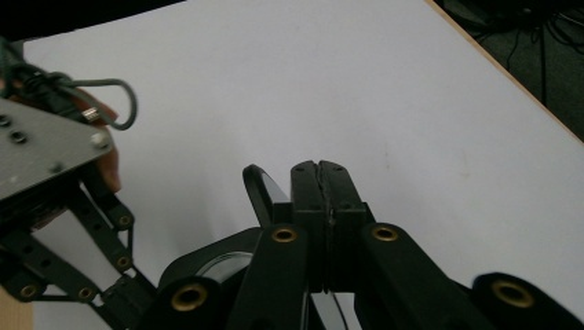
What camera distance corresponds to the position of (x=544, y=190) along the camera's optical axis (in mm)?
272

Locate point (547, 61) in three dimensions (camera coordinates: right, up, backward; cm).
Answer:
(108.3, 43.9, -125.8)

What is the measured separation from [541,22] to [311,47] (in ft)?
5.031

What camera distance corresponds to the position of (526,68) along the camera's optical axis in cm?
124.3

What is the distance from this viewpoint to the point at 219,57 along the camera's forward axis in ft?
1.160

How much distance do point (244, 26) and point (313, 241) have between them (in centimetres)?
36.3

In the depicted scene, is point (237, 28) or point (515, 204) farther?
point (237, 28)

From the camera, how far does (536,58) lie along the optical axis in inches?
49.86

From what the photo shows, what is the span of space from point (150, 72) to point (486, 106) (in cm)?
37.3

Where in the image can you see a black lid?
[263,193]

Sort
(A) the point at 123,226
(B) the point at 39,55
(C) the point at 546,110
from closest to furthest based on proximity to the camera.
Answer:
(A) the point at 123,226
(C) the point at 546,110
(B) the point at 39,55

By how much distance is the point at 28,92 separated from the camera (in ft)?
0.435

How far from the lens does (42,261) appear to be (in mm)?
144

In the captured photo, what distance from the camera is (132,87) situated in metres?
0.331

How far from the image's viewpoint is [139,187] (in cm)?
27.6

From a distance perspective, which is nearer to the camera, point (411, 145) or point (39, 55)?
point (411, 145)

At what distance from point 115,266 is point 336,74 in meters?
0.279

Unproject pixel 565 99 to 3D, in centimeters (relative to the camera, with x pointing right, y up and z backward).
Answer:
(107.2, 25.5, -116.4)
